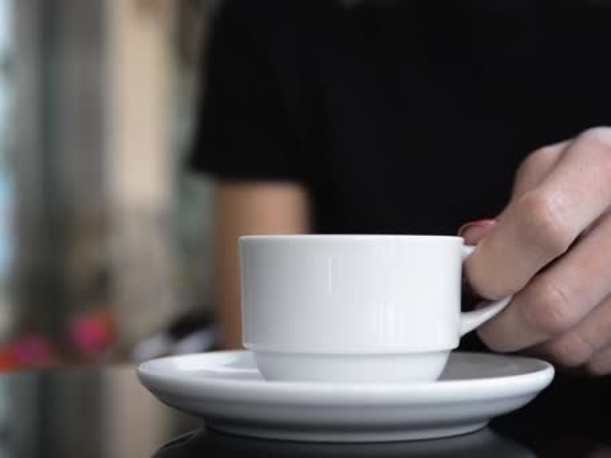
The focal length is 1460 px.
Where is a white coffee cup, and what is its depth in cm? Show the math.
Position in the image: (355, 306)
Edges: (243, 306), (505, 306)
Size in pixels = 505 - 243 = 262 px
Real size ≈ 9.8 cm
Depth = focal length * real size / size in pixels = 1460 * 9.8 / 262 = 54.6 cm
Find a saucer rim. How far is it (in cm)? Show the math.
Position in the image: (345, 390)
Edges: (140, 378), (550, 382)
Size in pixels = sqrt((550 - 140)^2 + (382 - 378)^2) = 410 px
Real size ≈ 13.8 cm
Depth = focal length * real size / size in pixels = 1460 * 13.8 / 410 = 49.1 cm
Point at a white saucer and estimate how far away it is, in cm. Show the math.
Position in the image: (343, 403)
Edges: (138, 375), (544, 387)
Size in pixels = sqrt((544 - 138)^2 + (387 - 375)^2) = 406 px
Real size ≈ 14.0 cm
Depth = focal length * real size / size in pixels = 1460 * 14.0 / 406 = 50.3 cm
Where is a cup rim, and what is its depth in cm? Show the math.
Position in the image: (350, 237)
Edges: (240, 237), (462, 237)
Size in pixels = 462 - 240 = 222 px
Real size ≈ 8.2 cm
Depth = focal length * real size / size in pixels = 1460 * 8.2 / 222 = 53.9 cm
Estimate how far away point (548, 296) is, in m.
0.586
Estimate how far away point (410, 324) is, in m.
0.546
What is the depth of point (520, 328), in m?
0.598
